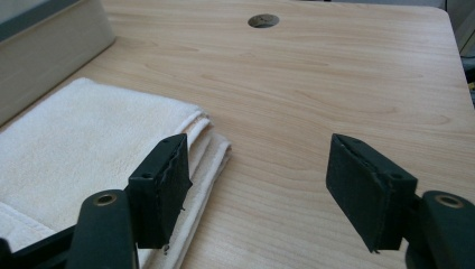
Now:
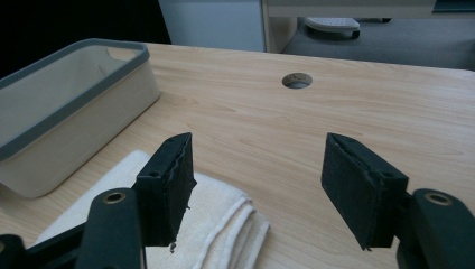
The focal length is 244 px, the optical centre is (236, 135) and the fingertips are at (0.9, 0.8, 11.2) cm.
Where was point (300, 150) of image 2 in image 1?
[266, 81]
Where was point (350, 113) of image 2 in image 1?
[316, 47]
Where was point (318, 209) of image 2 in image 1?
[282, 131]
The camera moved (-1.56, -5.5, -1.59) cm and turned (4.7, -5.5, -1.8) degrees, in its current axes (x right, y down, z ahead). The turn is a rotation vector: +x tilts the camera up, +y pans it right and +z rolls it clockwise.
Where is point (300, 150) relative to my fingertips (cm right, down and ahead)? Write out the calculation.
Match in image 1: (266, 81)
Lens distortion: small
Corrected for the turn = (266, 81) rotated by (-4.7, 5.5, 1.8) degrees = (291, 102)
Shift in y = 102 − 150 = -48 px
Pixels from centre = 102 − 135 = -33 px
Depth = (focal length × move down − pixels from centre × move ahead) / shift = (244 × (-5.5) − (-33) × (-1.59)) / (-48) = (-1342 − 52.47) / (-48) = -1394.47 / (-48) = 29.1 cm
Right of the camera ≈ 7.7 cm
Down from the camera ≈ 1.9 cm
Offset = (right, down, depth) − fingertips = (7.7, 1.9, 29.1) − (0.9, 0.8, 11.2) = (6.8, 1.1, 17.9) cm
Would closing now pinch that exact spot? no
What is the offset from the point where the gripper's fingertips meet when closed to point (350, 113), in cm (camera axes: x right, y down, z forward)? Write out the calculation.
Match in image 1: (316, 47)
Lens distortion: small
Corrected for the turn = (316, 47) rotated by (-4.7, 5.5, 1.8) degrees = (343, 69)
Shift in y = 69 − 113 = -44 px
Pixels from centre = 69 − 135 = -66 px
Depth = (focal length × move down − pixels from centre × move ahead) / shift = (244 × (-5.5) − (-66) × (-1.59)) / (-44) = (-1342 − 104.94) / (-44) = -1446.94 / (-44) = 32.9 cm
Right of the camera = (x − centre x) × depth / focal length = (350 − 236) × 32.9 / 244 = 15.4 cm
Down from the camera = (y − centre y) × depth / focal length = (113 − 135) × 32.9 / 244 = -3.0 cm
Offset = (right, down, depth) − fingertips = (15.4, -3.0, 32.9) − (0.9, 0.8, 11.2) = (14.5, -3.8, 21.7) cm
Would closing now pinch that exact spot? no
